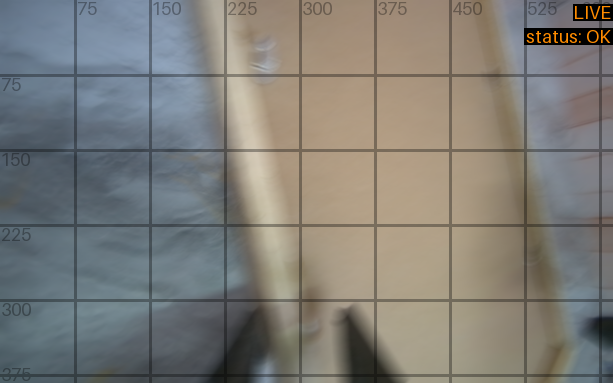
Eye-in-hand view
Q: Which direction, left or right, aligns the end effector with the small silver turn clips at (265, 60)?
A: Left
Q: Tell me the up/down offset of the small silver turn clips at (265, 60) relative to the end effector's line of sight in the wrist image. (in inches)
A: 3.8 in up
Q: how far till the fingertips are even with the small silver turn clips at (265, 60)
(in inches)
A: 2.7 in
